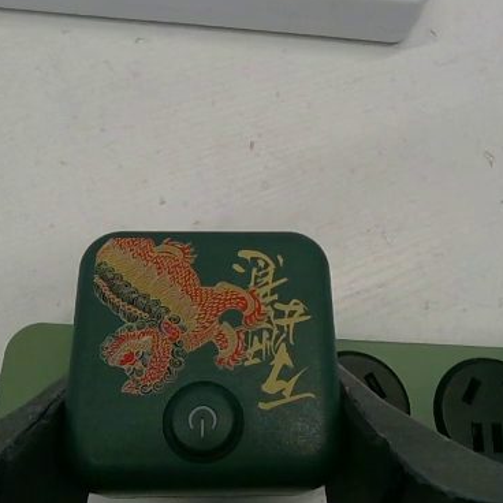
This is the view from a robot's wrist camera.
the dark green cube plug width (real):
55mm
